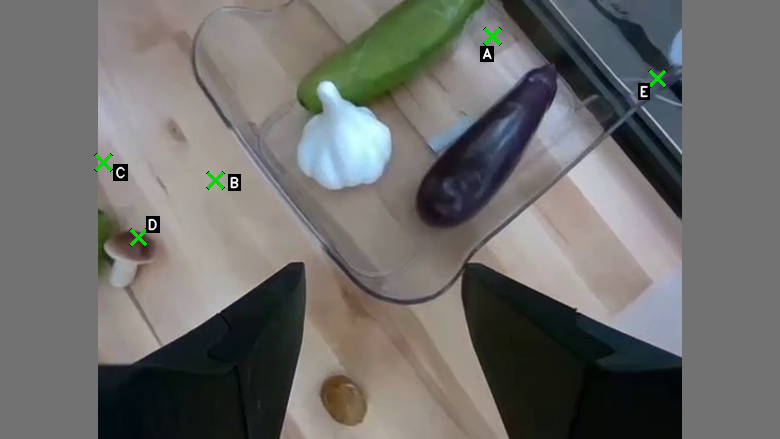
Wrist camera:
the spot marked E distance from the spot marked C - 41.4 cm
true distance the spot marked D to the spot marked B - 6.2 cm
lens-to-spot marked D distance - 23.4 cm
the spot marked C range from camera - 25.5 cm
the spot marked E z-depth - 31.8 cm
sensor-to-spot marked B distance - 26.7 cm
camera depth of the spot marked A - 32.6 cm
